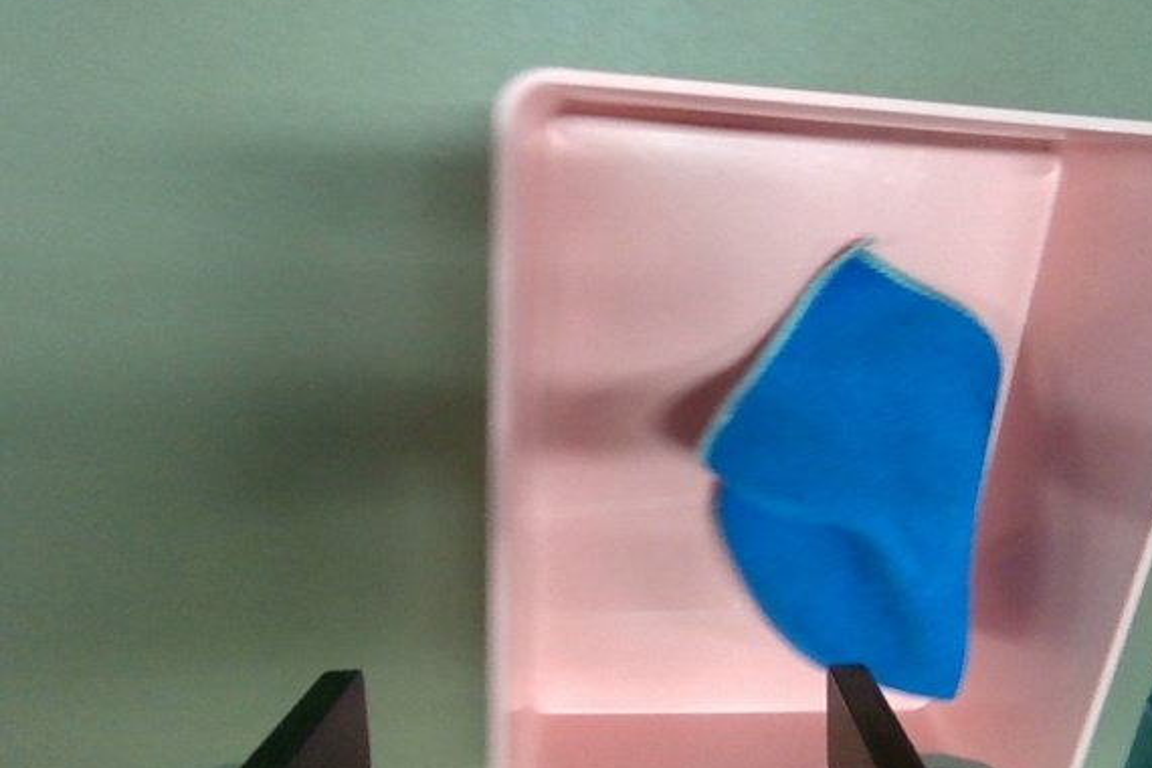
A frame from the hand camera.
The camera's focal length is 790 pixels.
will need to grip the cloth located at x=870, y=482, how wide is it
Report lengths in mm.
112mm
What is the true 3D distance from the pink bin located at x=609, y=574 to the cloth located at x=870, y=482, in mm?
142mm
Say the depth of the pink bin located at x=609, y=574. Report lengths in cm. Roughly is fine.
38cm
